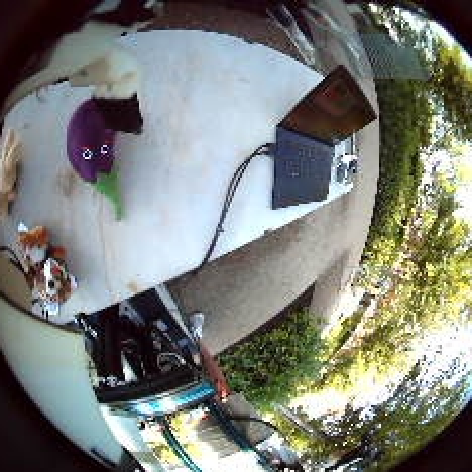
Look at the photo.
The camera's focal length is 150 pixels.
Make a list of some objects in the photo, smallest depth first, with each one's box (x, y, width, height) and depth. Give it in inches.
black laptop: [272, 65, 105, 143]; 13.0 in
black cable: [192, 143, 80, 131]; 15.3 in

